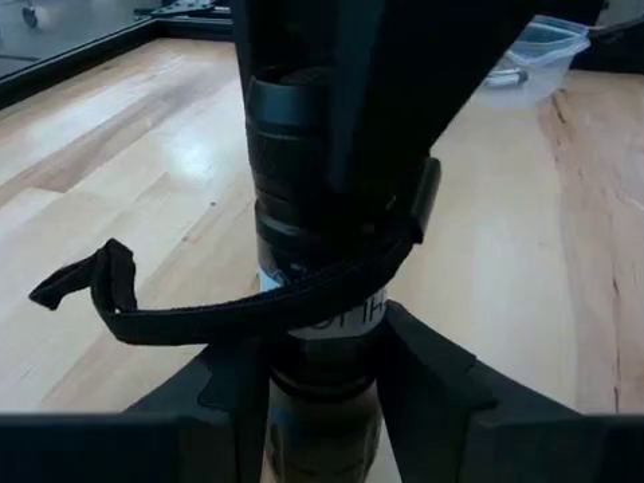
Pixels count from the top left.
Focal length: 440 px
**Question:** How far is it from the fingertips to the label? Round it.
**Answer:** 3 centimeters

